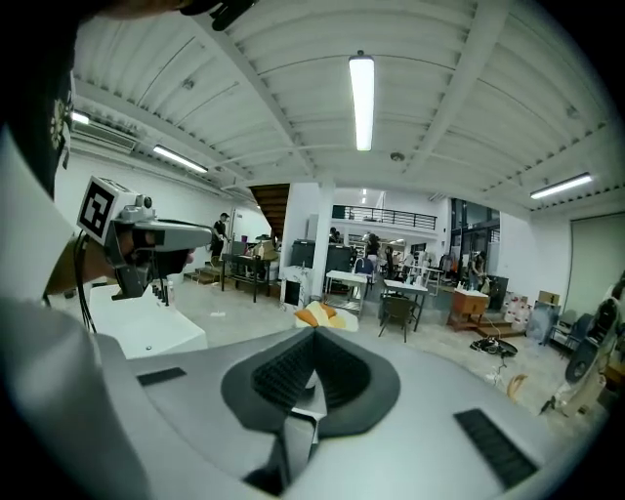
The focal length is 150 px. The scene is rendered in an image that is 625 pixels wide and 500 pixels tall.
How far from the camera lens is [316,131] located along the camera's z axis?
1801mm

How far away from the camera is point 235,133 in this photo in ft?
6.009

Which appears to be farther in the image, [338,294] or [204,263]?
[204,263]

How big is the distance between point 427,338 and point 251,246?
4.184 meters

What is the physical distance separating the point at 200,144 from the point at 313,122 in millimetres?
2087

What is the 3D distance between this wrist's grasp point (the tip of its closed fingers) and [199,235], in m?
0.174

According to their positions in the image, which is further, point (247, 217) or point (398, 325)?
point (247, 217)

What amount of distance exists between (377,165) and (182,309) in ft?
14.094

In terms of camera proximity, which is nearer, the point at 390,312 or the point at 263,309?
the point at 390,312

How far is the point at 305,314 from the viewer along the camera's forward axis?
76.75 inches

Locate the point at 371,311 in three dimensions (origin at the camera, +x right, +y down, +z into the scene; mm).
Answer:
(1156, 1173, 2738)

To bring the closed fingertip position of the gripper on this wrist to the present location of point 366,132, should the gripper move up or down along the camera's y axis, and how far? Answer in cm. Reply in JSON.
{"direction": "up", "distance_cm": 138.4}

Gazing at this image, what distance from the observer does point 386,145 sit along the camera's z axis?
1.822 m

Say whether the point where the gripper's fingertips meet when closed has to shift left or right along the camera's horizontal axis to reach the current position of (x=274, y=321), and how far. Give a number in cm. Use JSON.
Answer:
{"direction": "left", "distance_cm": 61.5}

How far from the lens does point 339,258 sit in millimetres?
3108

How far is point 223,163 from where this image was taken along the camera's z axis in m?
2.400

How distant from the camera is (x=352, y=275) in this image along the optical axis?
2.702 meters

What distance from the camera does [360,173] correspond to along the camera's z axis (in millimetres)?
2696

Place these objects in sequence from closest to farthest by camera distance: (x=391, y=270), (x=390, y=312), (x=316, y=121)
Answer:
(x=316, y=121) → (x=390, y=312) → (x=391, y=270)

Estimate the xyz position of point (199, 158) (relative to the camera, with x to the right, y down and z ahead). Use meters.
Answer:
(-2.510, -2.068, 2.431)

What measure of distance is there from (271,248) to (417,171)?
3443 millimetres

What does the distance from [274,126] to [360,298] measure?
10.141ft

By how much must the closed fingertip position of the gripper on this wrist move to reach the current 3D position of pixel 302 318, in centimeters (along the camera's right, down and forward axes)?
(-15.3, 85.5, 181.1)

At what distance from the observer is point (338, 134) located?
71.20 inches

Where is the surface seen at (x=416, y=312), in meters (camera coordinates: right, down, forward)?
(2.127, 1.233, 2.579)

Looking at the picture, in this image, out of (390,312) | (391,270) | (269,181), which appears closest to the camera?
(390,312)

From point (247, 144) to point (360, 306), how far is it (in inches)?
141.35
